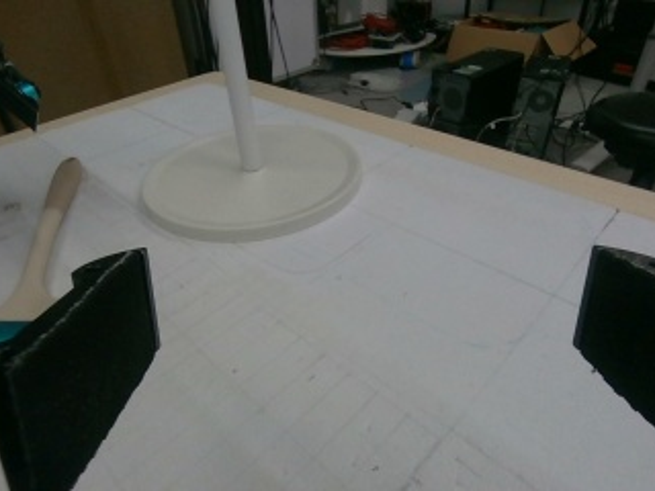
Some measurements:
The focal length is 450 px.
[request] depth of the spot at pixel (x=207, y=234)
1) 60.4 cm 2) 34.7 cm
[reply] 2
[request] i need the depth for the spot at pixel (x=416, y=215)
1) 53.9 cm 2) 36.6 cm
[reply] 2
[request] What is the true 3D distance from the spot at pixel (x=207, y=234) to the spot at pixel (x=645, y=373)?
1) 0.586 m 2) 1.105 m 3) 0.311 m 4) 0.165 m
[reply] 3
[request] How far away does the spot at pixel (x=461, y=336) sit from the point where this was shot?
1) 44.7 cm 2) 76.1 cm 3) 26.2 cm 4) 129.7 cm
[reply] 3
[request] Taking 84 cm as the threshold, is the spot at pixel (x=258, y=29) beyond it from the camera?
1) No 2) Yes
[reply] 2
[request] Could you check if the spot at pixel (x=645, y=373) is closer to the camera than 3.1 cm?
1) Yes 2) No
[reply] 2
